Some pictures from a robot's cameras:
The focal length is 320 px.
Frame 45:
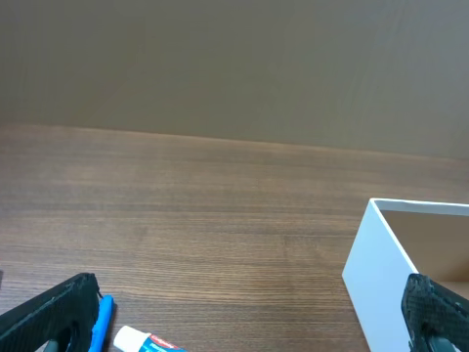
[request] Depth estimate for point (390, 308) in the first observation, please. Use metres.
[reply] 0.232 m.
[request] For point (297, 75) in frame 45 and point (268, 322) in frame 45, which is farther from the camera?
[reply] Point (297, 75) in frame 45.
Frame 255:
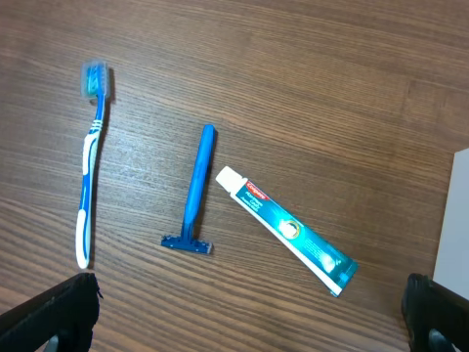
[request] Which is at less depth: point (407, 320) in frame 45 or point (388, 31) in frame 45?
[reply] Point (407, 320) in frame 45.
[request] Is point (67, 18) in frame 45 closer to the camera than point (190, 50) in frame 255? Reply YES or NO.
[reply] NO.
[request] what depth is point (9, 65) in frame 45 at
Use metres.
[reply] 0.550 m.
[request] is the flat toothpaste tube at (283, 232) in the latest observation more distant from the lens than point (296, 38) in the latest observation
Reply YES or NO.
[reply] NO.
